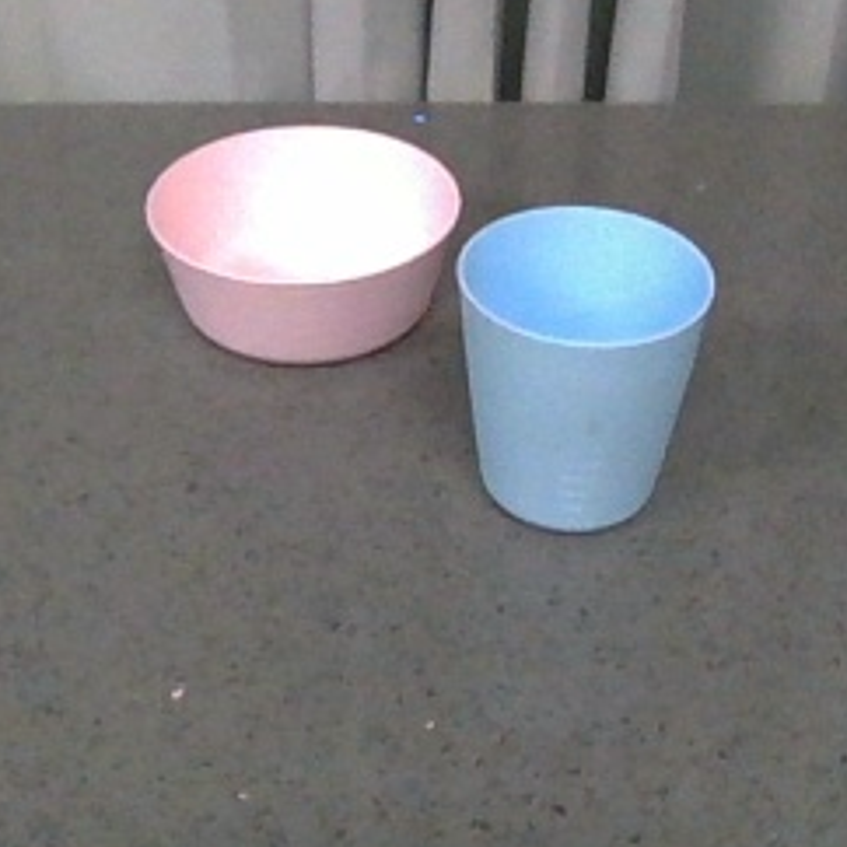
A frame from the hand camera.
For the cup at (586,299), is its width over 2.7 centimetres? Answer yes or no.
Yes
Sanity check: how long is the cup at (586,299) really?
10.4 centimetres
